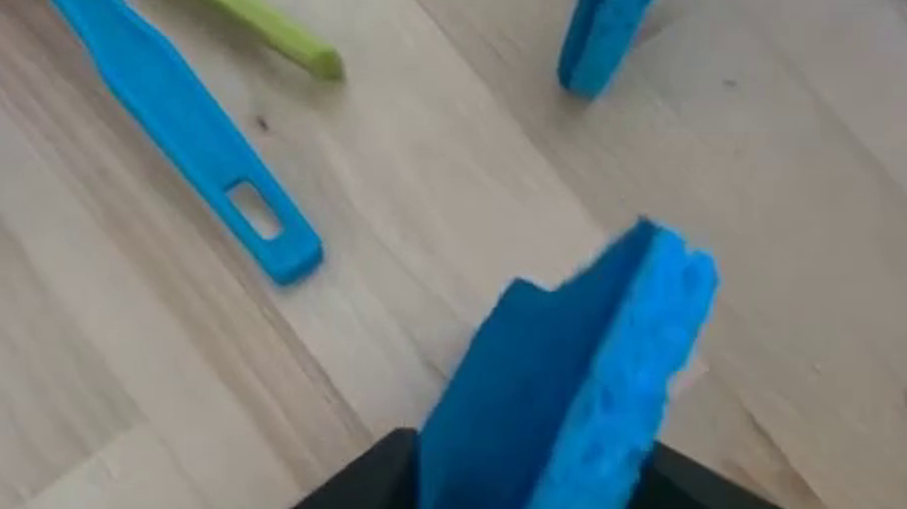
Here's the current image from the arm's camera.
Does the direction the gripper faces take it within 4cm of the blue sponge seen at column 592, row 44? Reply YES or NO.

NO

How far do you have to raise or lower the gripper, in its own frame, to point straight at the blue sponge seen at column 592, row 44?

up: 7.2cm

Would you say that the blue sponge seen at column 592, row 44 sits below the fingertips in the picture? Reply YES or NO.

NO

